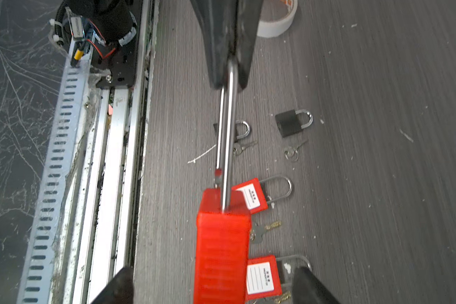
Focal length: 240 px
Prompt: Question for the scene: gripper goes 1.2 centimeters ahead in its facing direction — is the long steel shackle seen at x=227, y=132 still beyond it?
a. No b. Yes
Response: b

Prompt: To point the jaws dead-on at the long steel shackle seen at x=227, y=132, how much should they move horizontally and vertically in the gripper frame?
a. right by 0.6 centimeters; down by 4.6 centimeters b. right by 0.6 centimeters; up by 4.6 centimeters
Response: b

